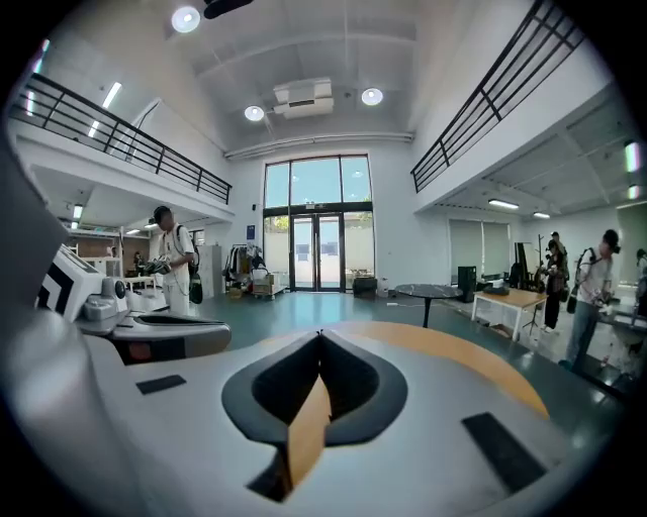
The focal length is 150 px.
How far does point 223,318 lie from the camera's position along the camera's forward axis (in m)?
2.503

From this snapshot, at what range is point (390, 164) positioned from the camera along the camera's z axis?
3.725 meters

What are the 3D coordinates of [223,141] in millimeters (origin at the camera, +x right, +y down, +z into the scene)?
(-3025, -3674, 3651)

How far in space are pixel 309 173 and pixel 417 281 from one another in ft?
14.401

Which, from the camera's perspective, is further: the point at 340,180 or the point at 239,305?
the point at 340,180

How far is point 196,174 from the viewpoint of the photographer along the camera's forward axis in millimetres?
3061

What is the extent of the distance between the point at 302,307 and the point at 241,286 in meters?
2.044

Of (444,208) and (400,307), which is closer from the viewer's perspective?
(400,307)

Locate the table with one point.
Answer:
(474, 364)

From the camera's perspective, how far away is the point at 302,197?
14.248 feet

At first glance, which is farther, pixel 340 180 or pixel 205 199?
pixel 340 180

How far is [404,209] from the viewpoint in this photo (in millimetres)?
3712

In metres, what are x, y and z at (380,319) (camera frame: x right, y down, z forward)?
(1.036, 1.054, 2.403)

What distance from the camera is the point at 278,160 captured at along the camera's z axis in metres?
4.295

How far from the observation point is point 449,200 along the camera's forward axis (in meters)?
3.120

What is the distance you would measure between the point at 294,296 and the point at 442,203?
4782mm

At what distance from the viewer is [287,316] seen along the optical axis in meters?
2.706

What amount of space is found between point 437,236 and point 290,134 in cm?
516.3
